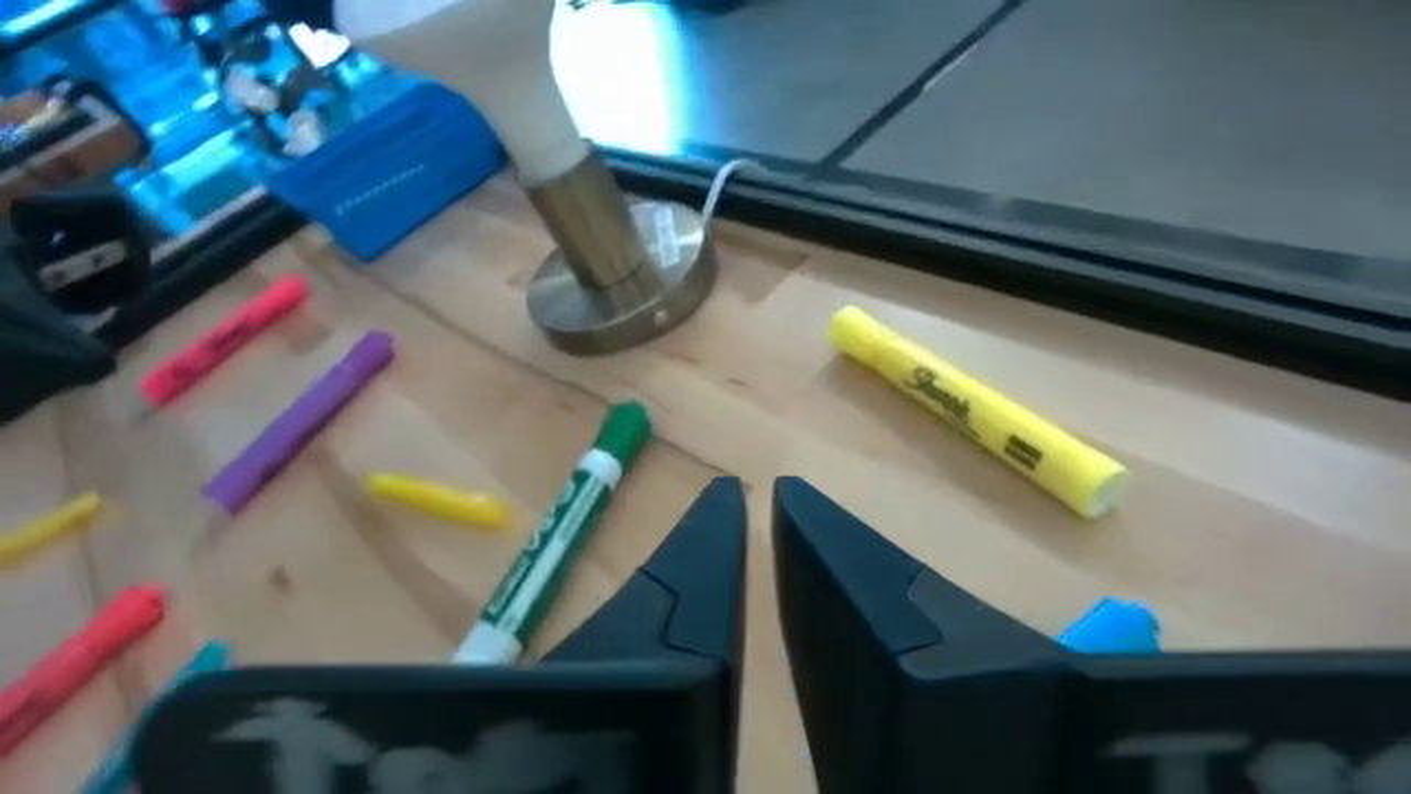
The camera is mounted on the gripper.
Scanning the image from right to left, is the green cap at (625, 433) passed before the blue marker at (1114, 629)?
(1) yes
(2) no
2
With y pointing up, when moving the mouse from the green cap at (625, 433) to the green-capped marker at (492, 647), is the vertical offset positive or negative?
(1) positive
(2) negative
2
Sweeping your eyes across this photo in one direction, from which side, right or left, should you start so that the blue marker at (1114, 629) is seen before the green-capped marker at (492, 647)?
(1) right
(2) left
1
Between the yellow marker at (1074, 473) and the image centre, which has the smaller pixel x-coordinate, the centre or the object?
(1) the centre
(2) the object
1
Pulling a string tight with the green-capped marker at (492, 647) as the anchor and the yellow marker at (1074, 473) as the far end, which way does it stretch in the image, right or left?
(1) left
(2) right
2
